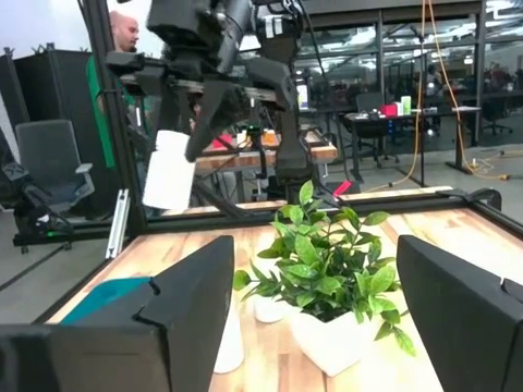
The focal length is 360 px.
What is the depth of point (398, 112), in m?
4.075
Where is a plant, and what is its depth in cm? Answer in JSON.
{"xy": [333, 282], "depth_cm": 29.7}
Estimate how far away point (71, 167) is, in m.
3.066
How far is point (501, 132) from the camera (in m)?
4.266
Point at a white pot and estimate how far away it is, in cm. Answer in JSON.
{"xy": [333, 342], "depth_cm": 31.7}
